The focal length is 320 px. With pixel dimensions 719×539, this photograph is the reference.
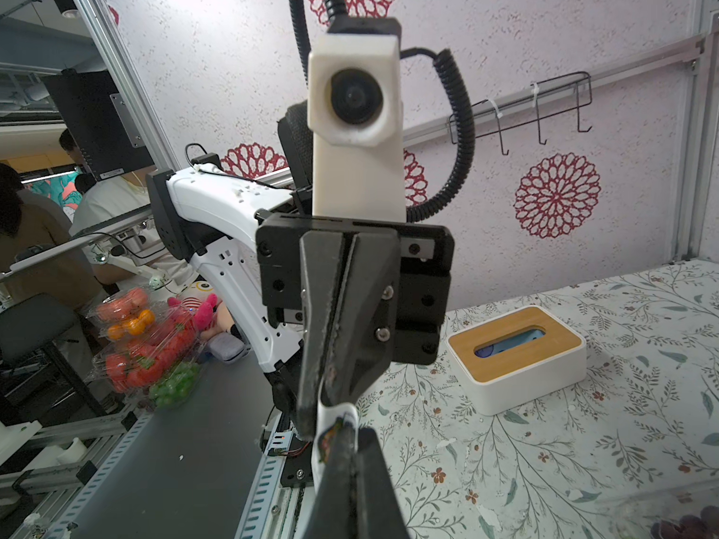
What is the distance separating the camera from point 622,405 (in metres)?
0.436

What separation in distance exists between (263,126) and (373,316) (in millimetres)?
646

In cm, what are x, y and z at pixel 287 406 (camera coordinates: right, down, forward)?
(-11.1, 19.7, 49.0)

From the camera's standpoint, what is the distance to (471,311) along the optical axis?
0.708 meters

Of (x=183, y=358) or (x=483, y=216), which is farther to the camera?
(x=183, y=358)

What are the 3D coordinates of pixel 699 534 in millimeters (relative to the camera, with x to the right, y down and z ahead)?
(279, 204, 266)

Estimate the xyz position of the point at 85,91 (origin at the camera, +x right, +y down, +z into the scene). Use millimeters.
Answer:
(-610, -370, 695)

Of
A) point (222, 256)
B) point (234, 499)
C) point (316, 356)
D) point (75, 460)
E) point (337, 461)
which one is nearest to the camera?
point (337, 461)

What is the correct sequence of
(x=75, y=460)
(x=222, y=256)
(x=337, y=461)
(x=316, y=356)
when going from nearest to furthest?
1. (x=337, y=461)
2. (x=316, y=356)
3. (x=222, y=256)
4. (x=75, y=460)

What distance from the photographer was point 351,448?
8.3cm

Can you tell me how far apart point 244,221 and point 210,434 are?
482 mm

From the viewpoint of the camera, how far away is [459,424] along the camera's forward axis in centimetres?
48.2

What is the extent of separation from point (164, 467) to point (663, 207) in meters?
1.107

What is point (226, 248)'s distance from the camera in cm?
44.7

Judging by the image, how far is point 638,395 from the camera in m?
0.442

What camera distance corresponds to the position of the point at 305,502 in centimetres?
44.9

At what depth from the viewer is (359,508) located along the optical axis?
2.71 inches

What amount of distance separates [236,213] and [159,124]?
0.517m

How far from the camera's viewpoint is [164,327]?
0.753 meters

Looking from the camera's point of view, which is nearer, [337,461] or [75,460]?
[337,461]

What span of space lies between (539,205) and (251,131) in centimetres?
64.0

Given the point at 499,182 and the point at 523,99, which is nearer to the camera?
the point at 523,99

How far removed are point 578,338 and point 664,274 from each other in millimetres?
321
